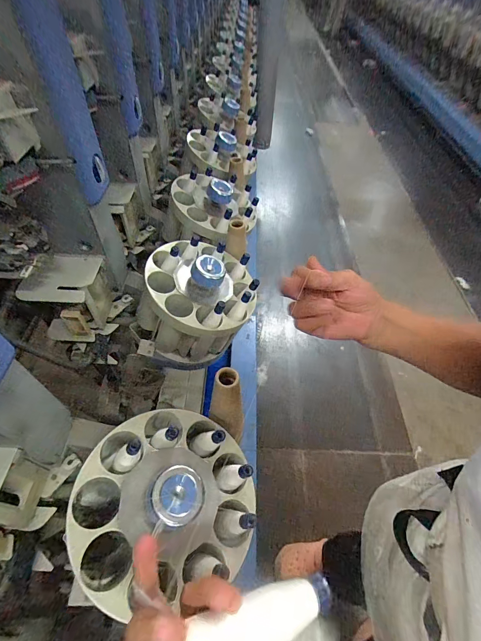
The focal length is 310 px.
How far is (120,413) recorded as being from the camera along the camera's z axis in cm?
92.0

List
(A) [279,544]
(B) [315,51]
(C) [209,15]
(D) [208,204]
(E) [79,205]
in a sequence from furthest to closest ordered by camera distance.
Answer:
(B) [315,51] > (C) [209,15] > (A) [279,544] > (D) [208,204] > (E) [79,205]

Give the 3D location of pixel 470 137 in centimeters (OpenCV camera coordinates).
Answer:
(143.7, -114.0, 193.1)

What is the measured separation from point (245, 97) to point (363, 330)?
3.888ft

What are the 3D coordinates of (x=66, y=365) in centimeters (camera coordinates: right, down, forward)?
(-44.0, 11.3, 78.2)

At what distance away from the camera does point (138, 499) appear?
16.44 inches

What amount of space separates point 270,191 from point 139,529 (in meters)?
2.117

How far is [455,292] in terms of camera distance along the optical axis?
182.8 centimetres

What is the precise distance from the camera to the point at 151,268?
2.148 ft

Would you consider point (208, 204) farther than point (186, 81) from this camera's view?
No

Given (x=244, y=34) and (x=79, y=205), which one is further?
(x=244, y=34)

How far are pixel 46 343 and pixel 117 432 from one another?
0.411m

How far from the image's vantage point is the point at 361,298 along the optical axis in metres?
0.352

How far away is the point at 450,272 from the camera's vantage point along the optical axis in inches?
74.33

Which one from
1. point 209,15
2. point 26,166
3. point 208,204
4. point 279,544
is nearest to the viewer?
point 26,166

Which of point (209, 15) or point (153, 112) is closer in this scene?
point (153, 112)

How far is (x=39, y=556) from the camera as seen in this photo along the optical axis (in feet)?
1.831

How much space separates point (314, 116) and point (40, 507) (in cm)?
252.4

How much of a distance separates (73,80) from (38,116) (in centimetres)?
8.0

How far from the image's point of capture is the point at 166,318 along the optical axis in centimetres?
60.5

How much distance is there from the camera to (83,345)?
0.778 meters

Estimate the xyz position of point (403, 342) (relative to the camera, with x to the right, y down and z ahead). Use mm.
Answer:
(196, 26, 374)
